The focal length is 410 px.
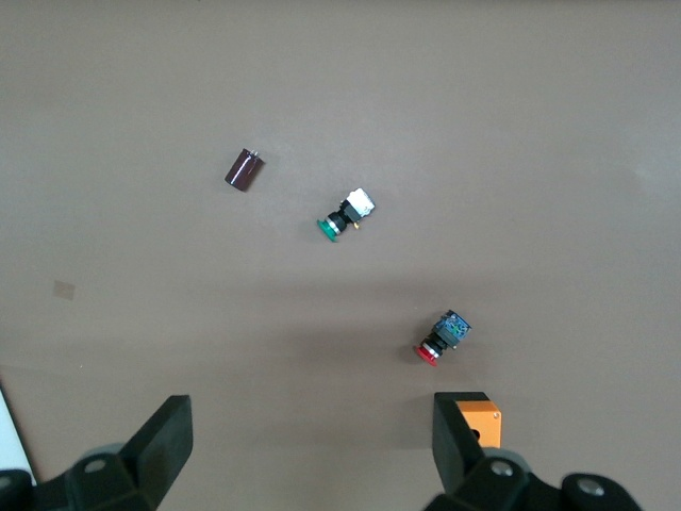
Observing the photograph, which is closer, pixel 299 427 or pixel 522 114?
pixel 522 114

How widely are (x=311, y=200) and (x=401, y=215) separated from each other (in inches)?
5.07

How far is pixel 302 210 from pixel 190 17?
29.9cm

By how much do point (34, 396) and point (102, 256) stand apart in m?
0.240

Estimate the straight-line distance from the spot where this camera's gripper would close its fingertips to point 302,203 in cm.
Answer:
43.9

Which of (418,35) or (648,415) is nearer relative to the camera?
(418,35)

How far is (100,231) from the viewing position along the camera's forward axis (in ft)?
1.909

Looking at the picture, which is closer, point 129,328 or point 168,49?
point 168,49

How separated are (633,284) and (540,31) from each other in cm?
38.3

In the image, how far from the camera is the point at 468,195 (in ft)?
1.899

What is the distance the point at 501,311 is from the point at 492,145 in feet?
0.778

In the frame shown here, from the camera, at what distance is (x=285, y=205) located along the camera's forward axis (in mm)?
579

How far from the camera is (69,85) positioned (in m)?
0.560

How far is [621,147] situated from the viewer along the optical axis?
22.55 inches

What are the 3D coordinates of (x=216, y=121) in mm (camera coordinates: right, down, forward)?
(-175, -187, 566)

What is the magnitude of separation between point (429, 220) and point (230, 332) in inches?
12.94

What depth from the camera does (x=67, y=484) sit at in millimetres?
98

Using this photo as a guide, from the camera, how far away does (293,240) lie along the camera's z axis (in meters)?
0.585

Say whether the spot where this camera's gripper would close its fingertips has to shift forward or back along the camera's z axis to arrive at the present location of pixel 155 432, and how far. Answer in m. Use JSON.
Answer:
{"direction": "back", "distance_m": 0.042}

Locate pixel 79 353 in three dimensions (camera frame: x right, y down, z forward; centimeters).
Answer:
(-38.9, 14.3, 60.1)

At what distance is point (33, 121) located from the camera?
0.565m

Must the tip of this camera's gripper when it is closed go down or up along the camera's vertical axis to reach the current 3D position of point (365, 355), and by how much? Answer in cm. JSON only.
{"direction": "down", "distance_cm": 8.4}

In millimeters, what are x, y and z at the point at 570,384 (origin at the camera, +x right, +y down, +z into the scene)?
(340, 191, 611)

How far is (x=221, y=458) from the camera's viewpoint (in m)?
0.621

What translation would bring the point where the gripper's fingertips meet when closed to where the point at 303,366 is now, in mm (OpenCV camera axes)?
(-47, 101, 442)
